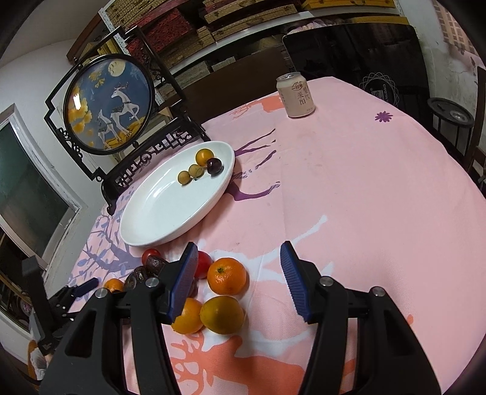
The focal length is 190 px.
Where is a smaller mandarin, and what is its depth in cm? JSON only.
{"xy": [227, 276], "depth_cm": 15.6}
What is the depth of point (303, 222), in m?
0.19
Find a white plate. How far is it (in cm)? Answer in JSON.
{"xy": [158, 239], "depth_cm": 21.8}
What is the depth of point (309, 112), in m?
0.34
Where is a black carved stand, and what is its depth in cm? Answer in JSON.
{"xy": [109, 103], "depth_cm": 38.4}
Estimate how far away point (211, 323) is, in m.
0.12
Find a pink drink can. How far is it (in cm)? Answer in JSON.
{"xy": [296, 95], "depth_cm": 31.6}
